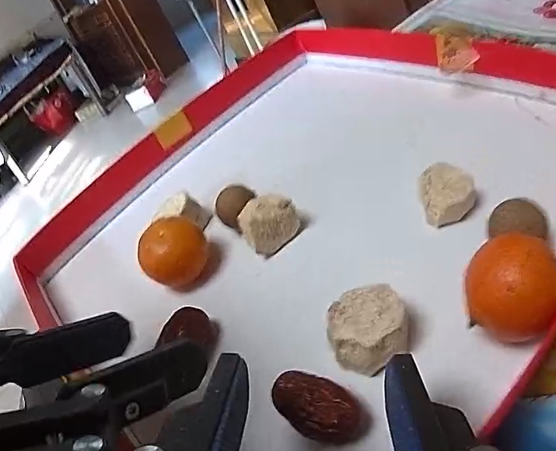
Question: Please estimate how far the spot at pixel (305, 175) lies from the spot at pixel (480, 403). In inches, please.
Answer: I get 5.9 inches.

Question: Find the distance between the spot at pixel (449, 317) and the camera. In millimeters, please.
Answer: About 155 millimeters from the camera.

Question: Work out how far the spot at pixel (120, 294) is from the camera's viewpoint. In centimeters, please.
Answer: Roughly 23.6 centimeters.

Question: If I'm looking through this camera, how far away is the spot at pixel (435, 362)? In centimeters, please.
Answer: About 14.5 centimeters.

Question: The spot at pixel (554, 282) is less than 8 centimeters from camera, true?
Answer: No

